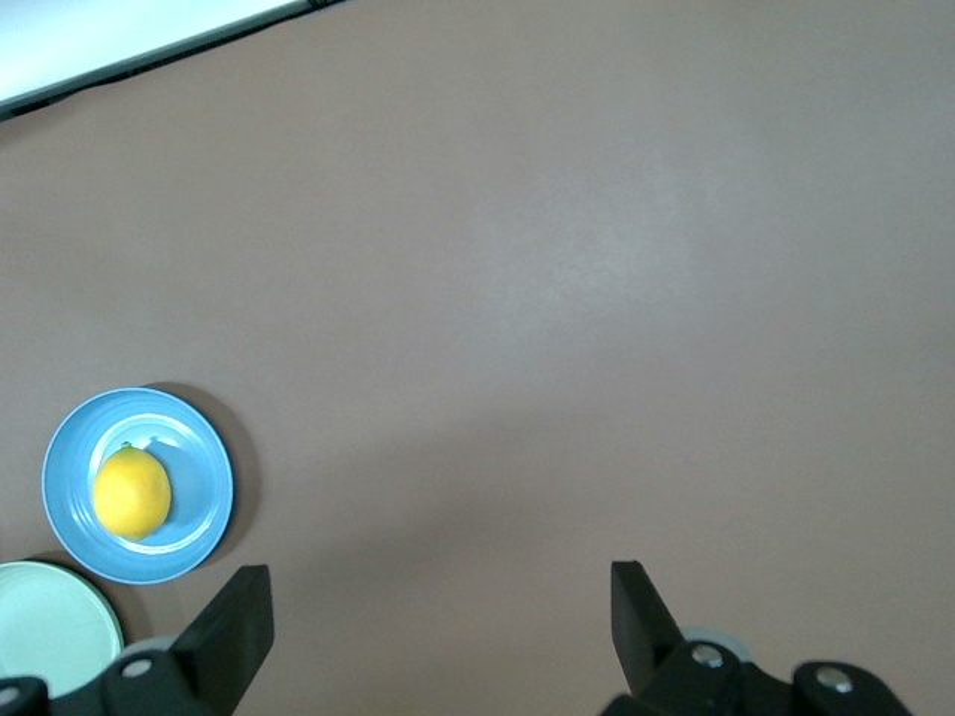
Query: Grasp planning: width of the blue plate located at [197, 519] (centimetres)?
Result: I'd put it at 19.9 cm.
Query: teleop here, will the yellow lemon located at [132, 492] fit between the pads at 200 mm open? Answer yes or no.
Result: yes
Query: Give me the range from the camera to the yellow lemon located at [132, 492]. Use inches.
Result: 20.9 in.
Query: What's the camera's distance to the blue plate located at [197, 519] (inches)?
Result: The camera is 22.8 in from the blue plate located at [197, 519].
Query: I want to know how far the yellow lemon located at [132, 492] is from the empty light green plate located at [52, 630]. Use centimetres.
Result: Around 20.9 cm, point to point.
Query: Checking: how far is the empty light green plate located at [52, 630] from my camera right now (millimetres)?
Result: The empty light green plate located at [52, 630] sits about 596 mm away.
